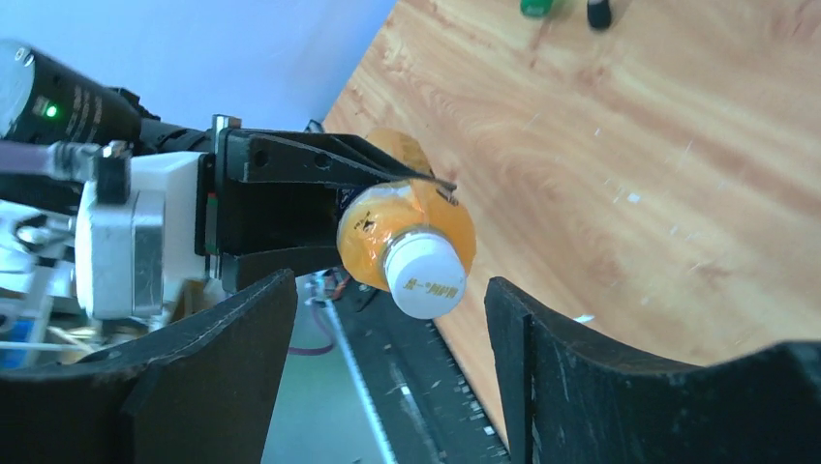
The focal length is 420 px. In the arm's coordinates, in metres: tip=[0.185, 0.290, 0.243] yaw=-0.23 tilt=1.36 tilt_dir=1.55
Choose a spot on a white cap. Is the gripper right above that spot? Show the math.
White cap: pixel (426, 275)
Going straight down, the gripper lands at: (415, 286)
Offset right in the image ≈ 0.003 m
Offset up in the image ≈ 0.003 m
Image right, in the arm's axes = (cos(yaw), sin(yaw)) = (cos(-0.23), sin(-0.23)) = (0.974, -0.228)
Image up, in the arm's axes = (-sin(yaw), cos(yaw)) = (0.228, 0.974)
Move = offset right × image right + offset up × image up = 0.003 × (0.974, -0.228) + 0.003 × (0.228, 0.974) = (0.004, 0.002) m
Target = tip + move = (0.185, 0.290) + (0.004, 0.002) = (0.189, 0.292) m
Length of the move = √(0.004² + 0.002²) = 0.004 m
Lined up (within 0.02 m)? 0.004 < 0.02, so yes
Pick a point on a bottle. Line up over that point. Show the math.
Bottle: pixel (406, 236)
Going straight down, the gripper lands at: (415, 286)
Offset right in the image ≈ -0.006 m
Offset up in the image ≈ 0.022 m
Image right, in the arm's axes = (cos(yaw), sin(yaw)) = (cos(-0.23), sin(-0.23)) = (0.974, -0.228)
Image up, in the arm's axes = (-sin(yaw), cos(yaw)) = (0.228, 0.974)
Move = offset right × image right + offset up × image up = -0.006 × (0.974, -0.228) + 0.022 × (0.228, 0.974) = (-0.001, 0.023) m
Target = tip + move = (0.185, 0.290) + (-0.001, 0.023) = (0.184, 0.313) m
Length of the move = √((-0.001)² + 0.023²) = 0.023 m
Lined up before moving (within 0.02 m)? 0.023 ≥ 0.02, so no
